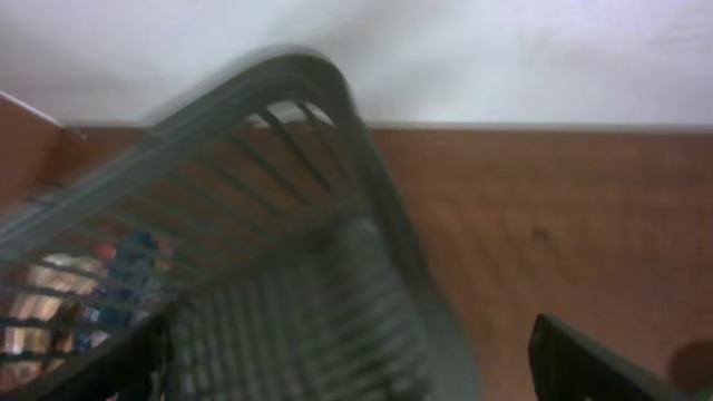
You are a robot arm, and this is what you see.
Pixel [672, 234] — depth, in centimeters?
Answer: 37.1 centimeters.
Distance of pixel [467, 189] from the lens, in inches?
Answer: 18.3 inches.
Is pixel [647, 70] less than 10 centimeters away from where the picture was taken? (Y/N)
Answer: N.
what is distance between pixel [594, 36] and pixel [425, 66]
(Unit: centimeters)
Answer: 16.2 centimeters.
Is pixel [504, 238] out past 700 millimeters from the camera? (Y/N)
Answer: N.
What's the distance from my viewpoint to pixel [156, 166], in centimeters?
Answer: 31.3 centimeters.
